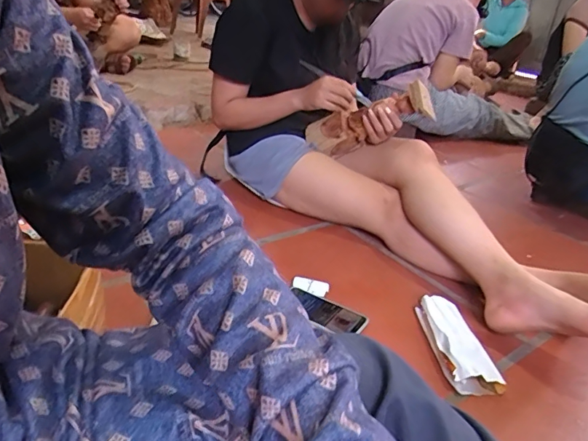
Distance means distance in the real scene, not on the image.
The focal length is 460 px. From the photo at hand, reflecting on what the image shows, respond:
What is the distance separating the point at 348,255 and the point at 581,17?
5.245 feet

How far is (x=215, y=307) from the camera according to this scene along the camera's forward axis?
278 mm

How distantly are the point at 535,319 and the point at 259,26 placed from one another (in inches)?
33.80

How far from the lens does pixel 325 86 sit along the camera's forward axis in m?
1.019

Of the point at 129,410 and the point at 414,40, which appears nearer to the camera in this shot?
the point at 129,410

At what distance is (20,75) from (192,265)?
13.9 cm

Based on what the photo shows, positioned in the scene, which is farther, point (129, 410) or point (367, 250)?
point (367, 250)

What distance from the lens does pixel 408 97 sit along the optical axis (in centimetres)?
100.5

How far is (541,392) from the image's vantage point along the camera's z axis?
2.237ft

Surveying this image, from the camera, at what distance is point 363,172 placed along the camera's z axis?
1.091 meters

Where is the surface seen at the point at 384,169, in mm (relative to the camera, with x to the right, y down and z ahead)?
(207, -117, 1046)

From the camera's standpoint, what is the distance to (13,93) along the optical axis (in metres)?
0.227

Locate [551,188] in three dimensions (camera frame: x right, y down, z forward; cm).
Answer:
(71.6, -9.0, 127.3)

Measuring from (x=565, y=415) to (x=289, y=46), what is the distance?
898 millimetres

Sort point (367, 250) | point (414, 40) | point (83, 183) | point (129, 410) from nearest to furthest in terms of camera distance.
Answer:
point (83, 183)
point (129, 410)
point (367, 250)
point (414, 40)

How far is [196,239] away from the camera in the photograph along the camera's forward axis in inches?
11.73

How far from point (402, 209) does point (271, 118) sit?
385 millimetres

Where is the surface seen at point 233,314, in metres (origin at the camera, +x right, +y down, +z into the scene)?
(-0.035, 0.054, 0.266)

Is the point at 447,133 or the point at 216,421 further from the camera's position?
the point at 447,133

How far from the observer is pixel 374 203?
1.028 meters

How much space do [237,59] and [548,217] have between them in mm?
924

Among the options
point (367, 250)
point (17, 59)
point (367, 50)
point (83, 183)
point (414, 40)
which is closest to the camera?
point (17, 59)

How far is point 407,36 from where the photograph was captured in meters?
1.561
